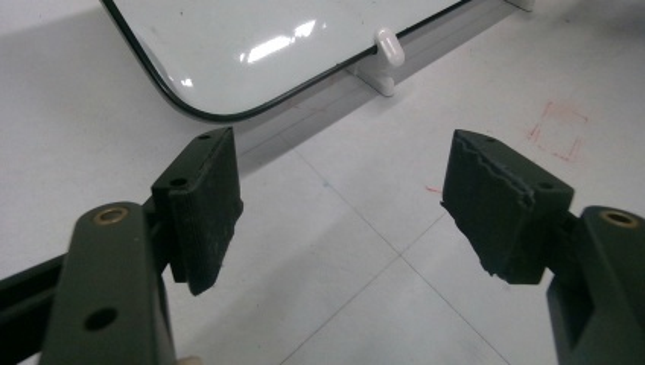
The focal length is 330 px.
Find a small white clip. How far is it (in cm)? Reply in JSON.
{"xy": [373, 69], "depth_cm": 20.1}
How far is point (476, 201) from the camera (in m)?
0.09
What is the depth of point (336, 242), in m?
0.15
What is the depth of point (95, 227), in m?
0.07
